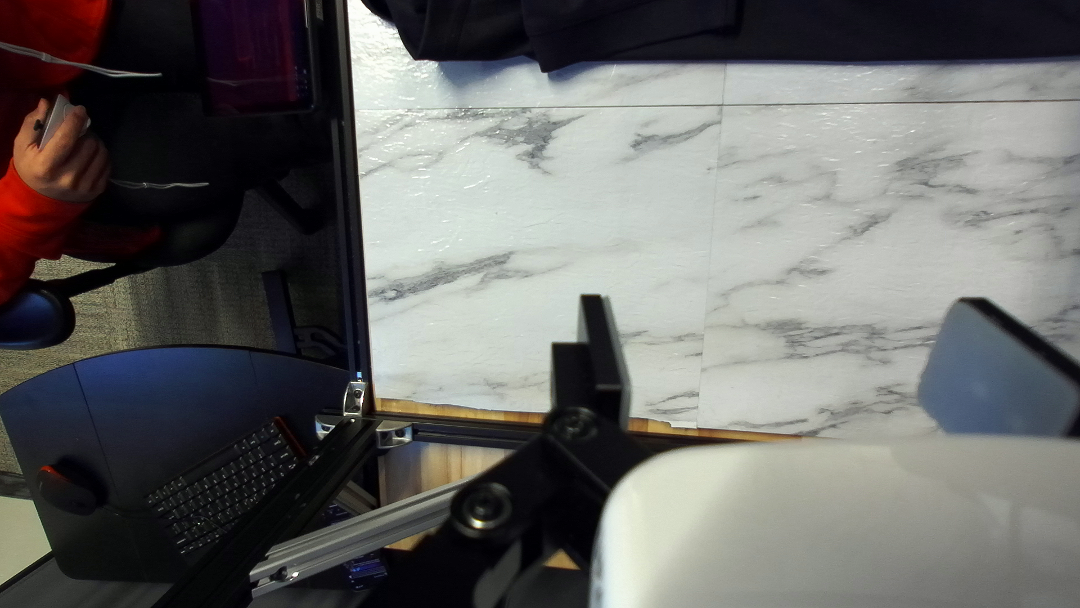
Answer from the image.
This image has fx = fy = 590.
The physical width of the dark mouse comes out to 66 mm.
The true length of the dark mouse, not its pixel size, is 103 mm.
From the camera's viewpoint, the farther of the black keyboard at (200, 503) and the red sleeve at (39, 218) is the black keyboard.
